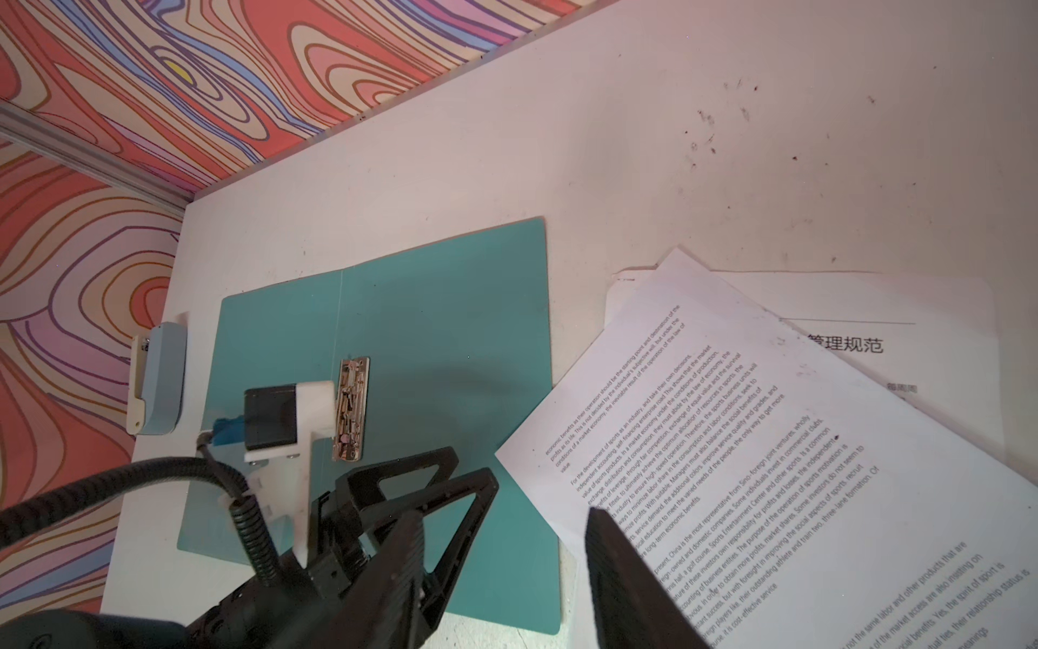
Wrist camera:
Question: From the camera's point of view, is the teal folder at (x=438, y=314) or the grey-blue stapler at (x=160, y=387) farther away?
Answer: The grey-blue stapler, by depth.

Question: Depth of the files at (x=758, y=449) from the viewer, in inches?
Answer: Looks like 9.2 in.

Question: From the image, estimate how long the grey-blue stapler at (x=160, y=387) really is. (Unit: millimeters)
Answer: 147 mm or so.

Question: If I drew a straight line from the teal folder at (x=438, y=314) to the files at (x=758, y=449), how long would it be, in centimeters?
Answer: The distance is about 27.6 cm.

